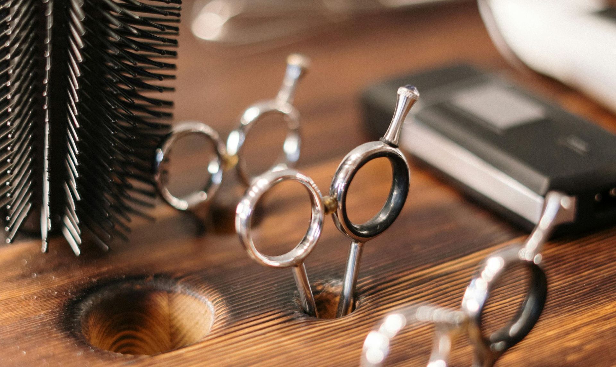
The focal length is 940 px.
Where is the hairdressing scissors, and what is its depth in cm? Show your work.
Location: (335, 208)
Opposite edges: (279, 267), (418, 93)
Apparent size = sqrt((418 - 279)**2 + (267 - 93)**2) = 223 px
Actual size ~ 7.0 cm
Depth = focal length * actual size / apparent size = 940 * 7.0 / 223 = 29.5 cm
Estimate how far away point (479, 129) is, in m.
0.371
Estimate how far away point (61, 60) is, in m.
0.315
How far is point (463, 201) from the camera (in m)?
0.374
